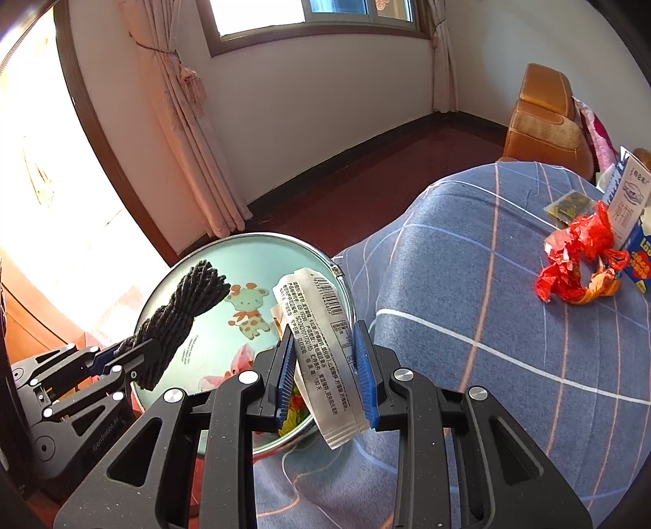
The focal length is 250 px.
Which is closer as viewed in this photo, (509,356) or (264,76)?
(509,356)

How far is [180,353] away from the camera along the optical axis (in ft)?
0.855

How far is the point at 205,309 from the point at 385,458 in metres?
0.177

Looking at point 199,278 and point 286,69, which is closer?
point 199,278

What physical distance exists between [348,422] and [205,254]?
0.767ft

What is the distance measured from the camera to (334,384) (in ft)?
0.330

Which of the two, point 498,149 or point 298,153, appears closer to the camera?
point 298,153

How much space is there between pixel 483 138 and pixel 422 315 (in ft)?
7.976

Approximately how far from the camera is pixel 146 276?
1172 millimetres

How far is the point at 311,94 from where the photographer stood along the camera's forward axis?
108.6 centimetres

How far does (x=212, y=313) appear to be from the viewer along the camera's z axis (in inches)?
12.15

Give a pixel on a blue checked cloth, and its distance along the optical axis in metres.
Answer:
(488, 326), 0.146 metres

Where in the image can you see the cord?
(179, 313)

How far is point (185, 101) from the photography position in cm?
62.9

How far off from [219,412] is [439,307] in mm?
152

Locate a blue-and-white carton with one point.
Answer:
[635, 228]

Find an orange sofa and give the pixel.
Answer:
[541,122]

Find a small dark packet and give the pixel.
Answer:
[570, 208]

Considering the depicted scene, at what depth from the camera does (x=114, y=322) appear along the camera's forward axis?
101.4 centimetres

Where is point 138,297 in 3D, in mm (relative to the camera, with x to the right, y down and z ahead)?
(-993, 164, 1086)

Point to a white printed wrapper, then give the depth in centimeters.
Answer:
(322, 338), 11.0 centimeters

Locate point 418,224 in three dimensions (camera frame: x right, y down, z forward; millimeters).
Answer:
(90, -40, 220)

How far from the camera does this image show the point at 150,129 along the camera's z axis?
66.4cm
